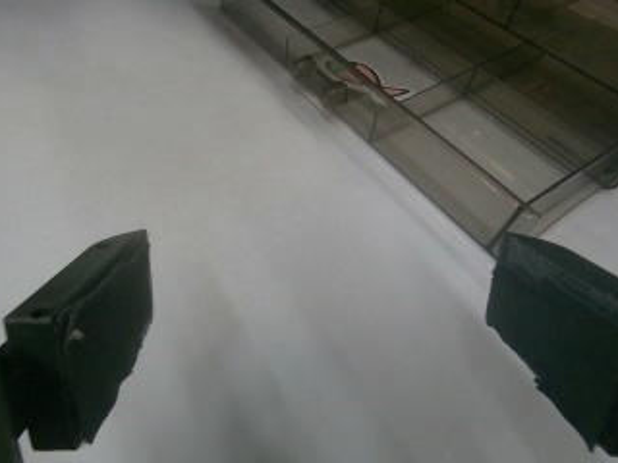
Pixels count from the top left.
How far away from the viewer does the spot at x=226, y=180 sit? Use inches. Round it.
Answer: 7 inches or so.
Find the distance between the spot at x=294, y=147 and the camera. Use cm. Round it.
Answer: Its depth is about 20 centimetres.
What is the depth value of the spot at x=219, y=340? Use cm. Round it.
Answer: Depth: 14 centimetres.
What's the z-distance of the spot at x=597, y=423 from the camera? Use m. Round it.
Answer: Looks like 0.07 metres.
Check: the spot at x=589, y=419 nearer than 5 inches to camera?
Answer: yes
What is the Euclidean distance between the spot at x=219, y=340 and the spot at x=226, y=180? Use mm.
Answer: It's about 72 millimetres.
